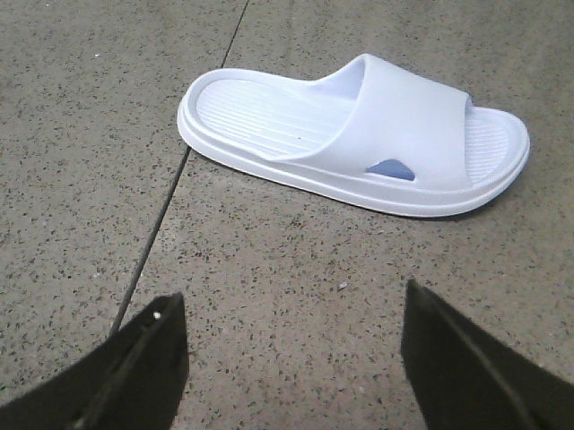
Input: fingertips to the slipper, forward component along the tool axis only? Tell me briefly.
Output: I'd say 172 millimetres.
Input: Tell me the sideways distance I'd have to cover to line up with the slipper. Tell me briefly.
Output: 52 millimetres right or so.
